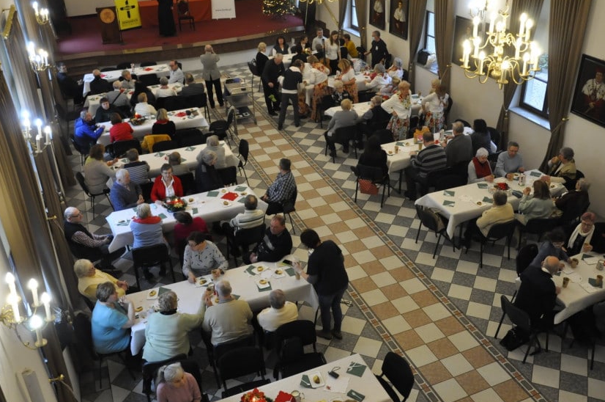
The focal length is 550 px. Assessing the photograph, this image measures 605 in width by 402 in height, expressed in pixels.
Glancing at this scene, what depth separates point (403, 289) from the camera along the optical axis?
8.42 m

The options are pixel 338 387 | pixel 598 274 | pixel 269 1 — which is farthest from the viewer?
pixel 269 1

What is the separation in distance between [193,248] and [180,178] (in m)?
3.00

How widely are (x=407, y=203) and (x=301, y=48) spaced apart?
6.83 m

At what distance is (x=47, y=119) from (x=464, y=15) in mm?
9248

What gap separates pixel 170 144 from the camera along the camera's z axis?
10.9 meters

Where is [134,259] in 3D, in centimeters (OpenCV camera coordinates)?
(-243, 84, 802)

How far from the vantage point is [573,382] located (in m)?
6.73

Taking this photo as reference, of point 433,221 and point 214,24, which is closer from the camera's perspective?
point 433,221

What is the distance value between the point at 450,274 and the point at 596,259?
2102 mm

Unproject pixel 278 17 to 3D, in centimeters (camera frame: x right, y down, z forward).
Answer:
(-93, -715, 2159)

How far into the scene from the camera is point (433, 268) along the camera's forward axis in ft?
29.0

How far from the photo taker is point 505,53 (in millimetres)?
11087

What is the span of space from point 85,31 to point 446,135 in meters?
15.2

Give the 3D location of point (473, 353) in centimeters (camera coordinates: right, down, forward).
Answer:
(225, 201, 723)

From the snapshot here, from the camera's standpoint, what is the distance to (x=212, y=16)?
68.6ft

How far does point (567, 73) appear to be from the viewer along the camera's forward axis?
32.3ft

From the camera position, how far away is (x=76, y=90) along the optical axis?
14.7 m

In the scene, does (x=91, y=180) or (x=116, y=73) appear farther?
(x=116, y=73)

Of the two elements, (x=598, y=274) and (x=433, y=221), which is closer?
(x=598, y=274)

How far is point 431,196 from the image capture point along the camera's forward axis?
9.11 m

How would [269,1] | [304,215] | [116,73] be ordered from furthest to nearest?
[269,1] > [116,73] > [304,215]

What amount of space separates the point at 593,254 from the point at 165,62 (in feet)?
48.5
